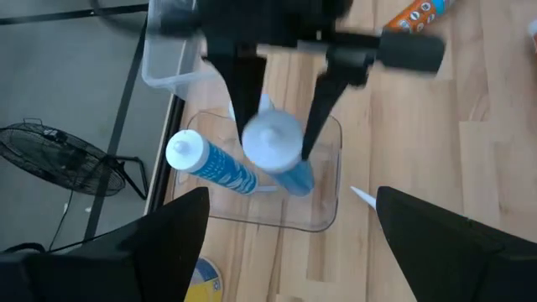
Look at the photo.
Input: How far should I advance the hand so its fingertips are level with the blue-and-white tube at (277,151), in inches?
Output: around 3.7 inches
